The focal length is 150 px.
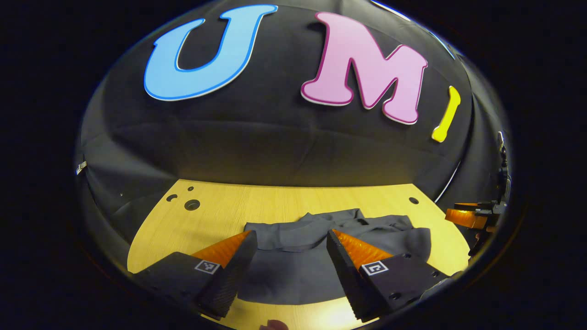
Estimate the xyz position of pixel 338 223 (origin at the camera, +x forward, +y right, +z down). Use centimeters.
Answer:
(36.3, 12.3, 17.3)

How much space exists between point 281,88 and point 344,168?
0.307 meters

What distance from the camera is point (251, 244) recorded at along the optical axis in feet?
0.416

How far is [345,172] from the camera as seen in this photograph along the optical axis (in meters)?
0.441

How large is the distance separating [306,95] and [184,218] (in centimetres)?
47.3

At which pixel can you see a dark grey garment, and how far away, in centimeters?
[297,261], 24.4 centimeters

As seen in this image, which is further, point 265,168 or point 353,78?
point 265,168

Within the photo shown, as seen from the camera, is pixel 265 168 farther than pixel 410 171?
No

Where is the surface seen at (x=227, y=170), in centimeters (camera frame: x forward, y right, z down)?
(40.2, -19.2, 0.8)

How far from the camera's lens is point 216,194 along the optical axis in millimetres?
428

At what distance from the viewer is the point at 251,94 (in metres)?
0.254

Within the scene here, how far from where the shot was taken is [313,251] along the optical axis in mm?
273

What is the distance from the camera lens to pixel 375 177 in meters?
0.477

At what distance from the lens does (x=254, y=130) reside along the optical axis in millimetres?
314

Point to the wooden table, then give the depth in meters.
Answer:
[274, 206], 0.408 meters

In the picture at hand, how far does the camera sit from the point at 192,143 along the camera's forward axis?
31.7cm

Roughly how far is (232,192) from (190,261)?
0.407 meters

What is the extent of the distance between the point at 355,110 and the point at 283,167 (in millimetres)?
252
